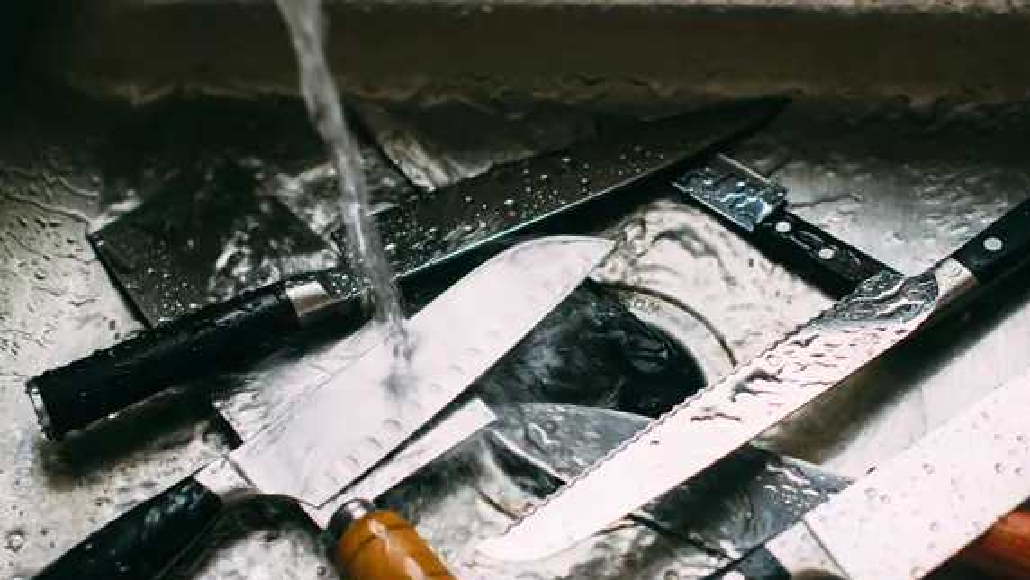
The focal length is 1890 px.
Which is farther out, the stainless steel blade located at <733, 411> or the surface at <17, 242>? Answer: surface at <17, 242>
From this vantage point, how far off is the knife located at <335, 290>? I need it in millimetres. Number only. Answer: 734
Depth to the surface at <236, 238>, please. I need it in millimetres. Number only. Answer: 782
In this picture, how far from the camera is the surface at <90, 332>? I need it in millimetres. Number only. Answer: 764
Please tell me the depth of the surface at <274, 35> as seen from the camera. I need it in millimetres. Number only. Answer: 842
